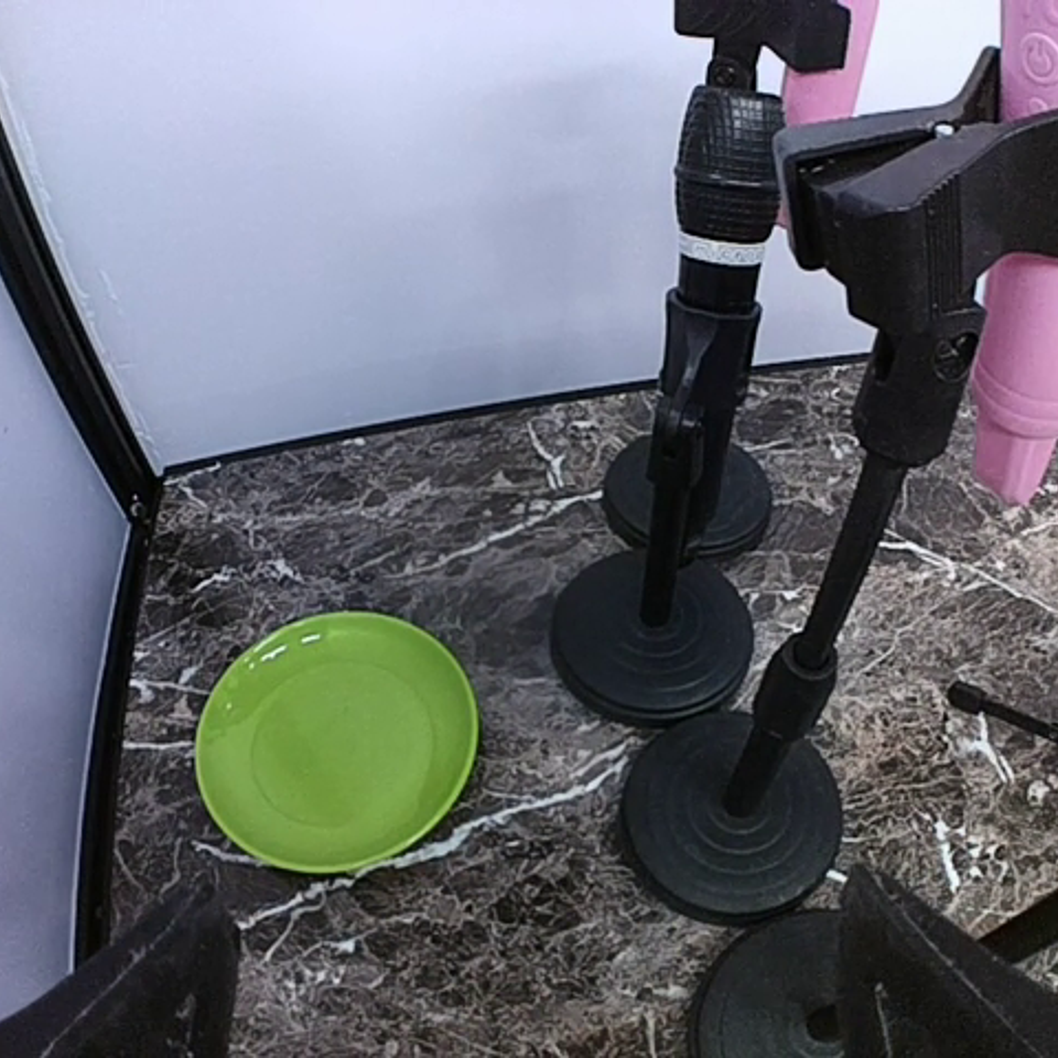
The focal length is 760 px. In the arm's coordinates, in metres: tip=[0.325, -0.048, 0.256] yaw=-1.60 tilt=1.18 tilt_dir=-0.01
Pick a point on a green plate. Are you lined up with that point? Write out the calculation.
Green plate: pixel (338, 732)
Where the gripper would land if lowered straight down: (560, 1055)
Offset right in the picture ≈ -0.111 m
Offset up in the picture ≈ 0.163 m
Picture right, in the arm's axes = (cos(yaw), sin(yaw)) = (cos(-1.60), sin(-1.60)) = (-0.029, -1.000)
Picture up, in the arm's axes = (-sin(yaw), cos(yaw)) = (1.000, -0.029)
Move = offset right × picture right + offset up × picture up = -0.111 × (-0.029, -1.000) + 0.163 × (1.000, -0.029) = (0.166, 0.106) m
Goal = tip + move = (0.325, -0.048) + (0.166, 0.106) = (0.491, 0.058) m
Distance to move = √(0.166² + 0.106²) = 0.197 m
Lined up (within 0.02 m)? 0.197 ≥ 0.02, so no
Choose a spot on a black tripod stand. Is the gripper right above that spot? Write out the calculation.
Black tripod stand: pixel (911, 199)
Where the gripper would land if lowered straight down: (560, 1055)
Offset right in the picture ≈ 0.062 m
Offset up in the picture ≈ 0.078 m
Picture right, in the arm's axes = (cos(yaw), sin(yaw)) = (cos(-1.60), sin(-1.60)) = (-0.029, -1.000)
Picture up, in the arm's axes = (-sin(yaw), cos(yaw)) = (1.000, -0.029)
Move = offset right × picture right + offset up × picture up = 0.062 × (-0.029, -1.000) + 0.078 × (1.000, -0.029) = (0.076, -0.064) m
Goal = tip + move = (0.325, -0.048) + (0.076, -0.064) = (0.401, -0.112) m
Distance to move = √(0.076² + (-0.064)²) = 0.099 m
Lined up (within 0.02 m)? 0.099 ≥ 0.02, so no
